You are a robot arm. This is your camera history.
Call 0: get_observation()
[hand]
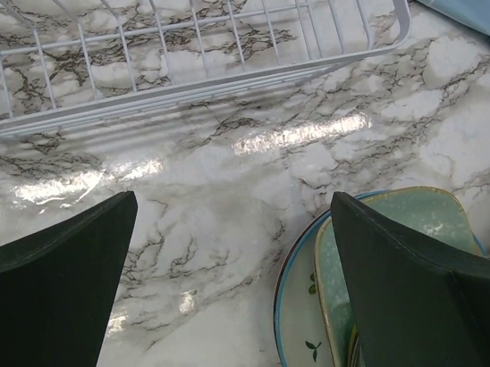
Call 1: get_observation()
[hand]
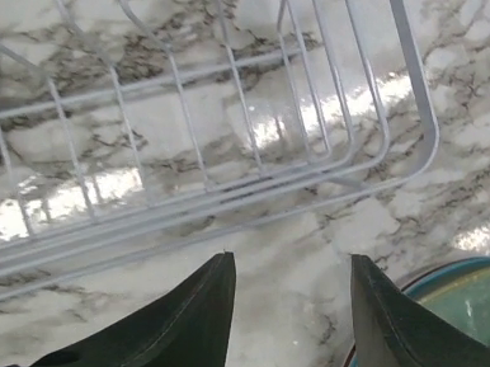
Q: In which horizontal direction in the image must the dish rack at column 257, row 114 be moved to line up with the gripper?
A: right
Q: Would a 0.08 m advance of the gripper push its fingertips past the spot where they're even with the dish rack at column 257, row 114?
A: Nope
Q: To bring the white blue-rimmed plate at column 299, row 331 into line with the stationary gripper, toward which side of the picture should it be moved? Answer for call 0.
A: left
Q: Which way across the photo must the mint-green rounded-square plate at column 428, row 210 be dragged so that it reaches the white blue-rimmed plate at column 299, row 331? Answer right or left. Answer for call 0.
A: left
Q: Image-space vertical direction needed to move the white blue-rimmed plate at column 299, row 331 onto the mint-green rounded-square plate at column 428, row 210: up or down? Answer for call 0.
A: up
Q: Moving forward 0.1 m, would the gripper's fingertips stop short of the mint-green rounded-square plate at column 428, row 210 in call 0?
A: Nope
